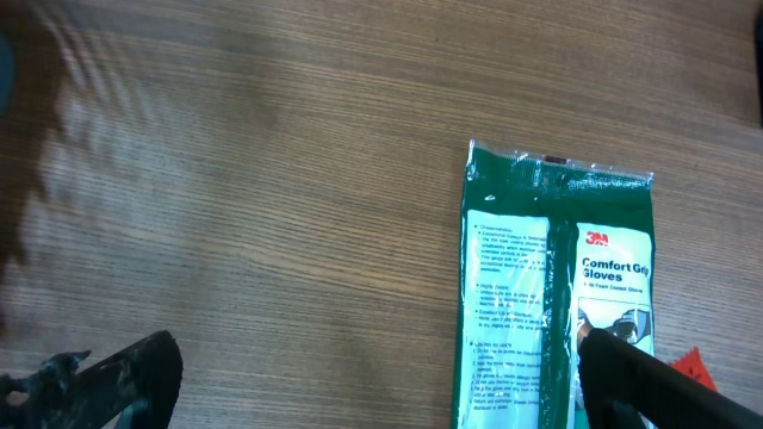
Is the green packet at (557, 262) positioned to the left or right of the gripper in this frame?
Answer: Right.
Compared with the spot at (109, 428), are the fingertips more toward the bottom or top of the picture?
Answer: Top.
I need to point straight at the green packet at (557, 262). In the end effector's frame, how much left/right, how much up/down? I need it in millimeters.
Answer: Right 107 millimeters; down 58 millimeters.
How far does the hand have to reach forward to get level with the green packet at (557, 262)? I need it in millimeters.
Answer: Roughly 129 millimeters.
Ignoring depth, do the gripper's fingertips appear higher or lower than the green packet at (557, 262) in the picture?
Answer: Lower.
